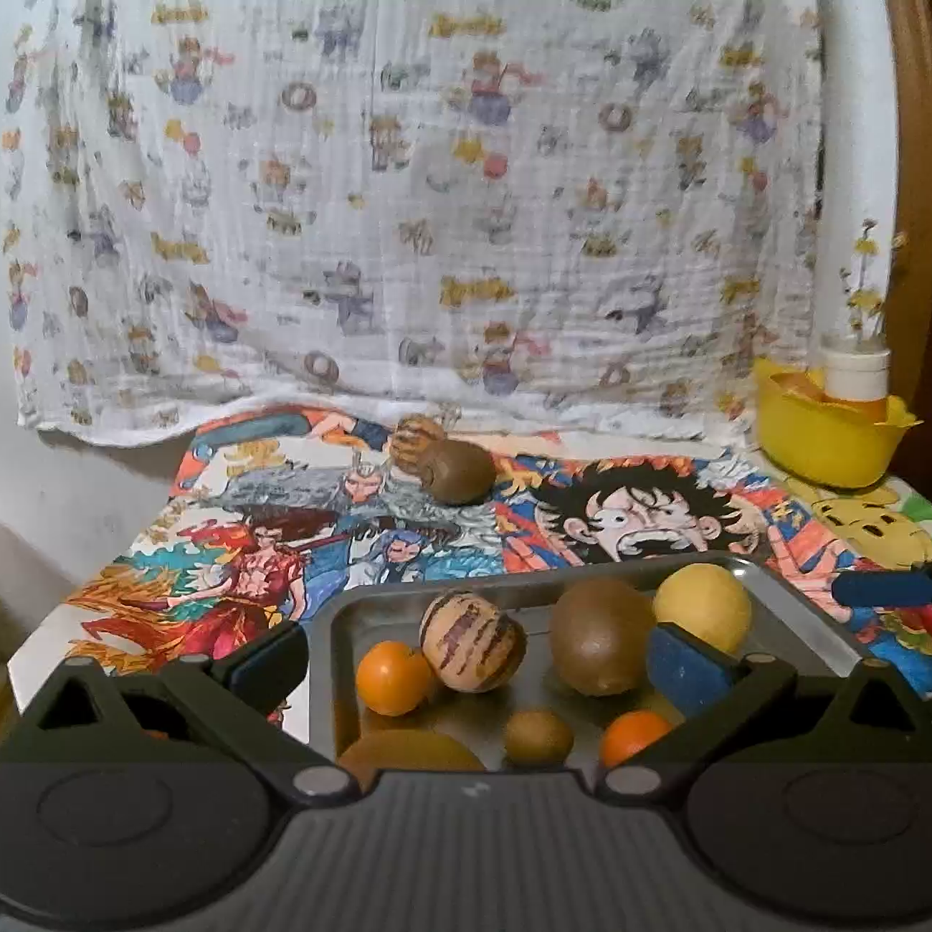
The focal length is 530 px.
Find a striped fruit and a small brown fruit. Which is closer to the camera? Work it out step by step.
Striped fruit: pixel (473, 644), depth ≈ 23.1 cm
Small brown fruit: pixel (538, 735), depth ≈ 20.2 cm
Depths: 20.2 < 23.1
Answer: small brown fruit
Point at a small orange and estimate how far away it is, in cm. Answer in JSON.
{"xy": [392, 678], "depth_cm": 22.1}
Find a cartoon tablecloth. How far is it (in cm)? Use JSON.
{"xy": [652, 517], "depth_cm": 41.3}
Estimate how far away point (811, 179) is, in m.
0.466
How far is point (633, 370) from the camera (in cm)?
55.6
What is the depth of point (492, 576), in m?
0.319
